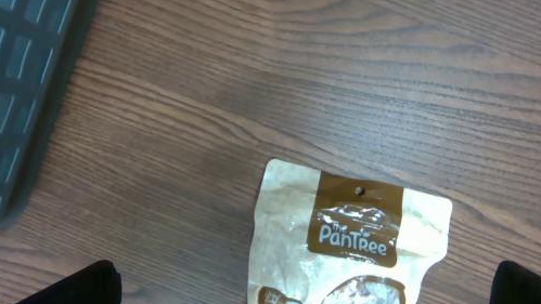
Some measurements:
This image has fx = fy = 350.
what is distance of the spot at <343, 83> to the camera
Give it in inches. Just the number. 11.2
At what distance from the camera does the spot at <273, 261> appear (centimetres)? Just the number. 27.2
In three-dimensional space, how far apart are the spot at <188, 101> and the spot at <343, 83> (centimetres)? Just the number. 12.7
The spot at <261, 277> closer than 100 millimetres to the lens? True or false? False.
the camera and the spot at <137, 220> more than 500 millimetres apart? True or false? False.
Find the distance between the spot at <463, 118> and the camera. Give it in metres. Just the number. 0.275
